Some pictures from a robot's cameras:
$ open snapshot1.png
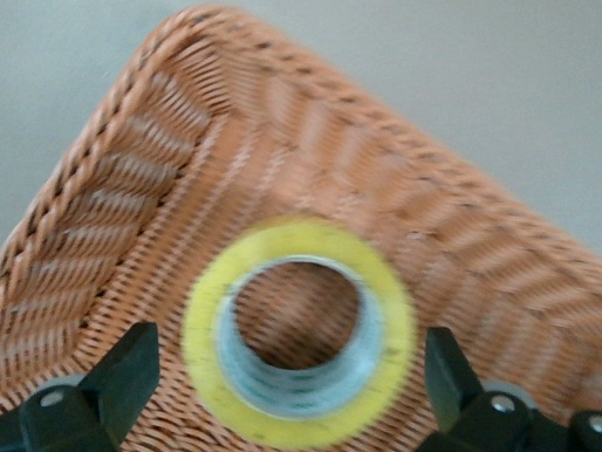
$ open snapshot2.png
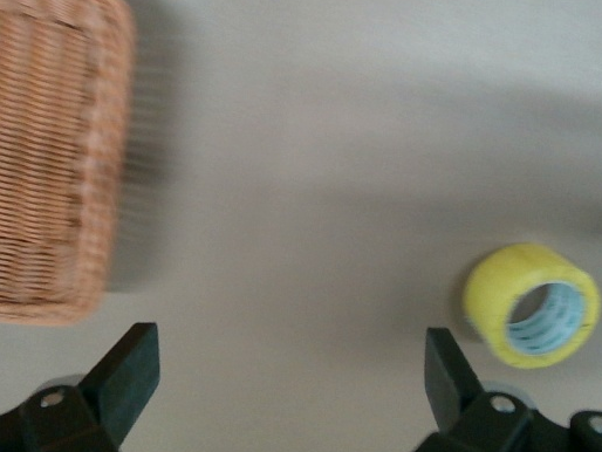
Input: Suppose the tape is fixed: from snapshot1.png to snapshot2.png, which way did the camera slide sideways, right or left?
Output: left
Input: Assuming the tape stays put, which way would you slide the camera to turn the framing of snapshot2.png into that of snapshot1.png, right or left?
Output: right
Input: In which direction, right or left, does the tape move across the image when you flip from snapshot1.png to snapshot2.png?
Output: right
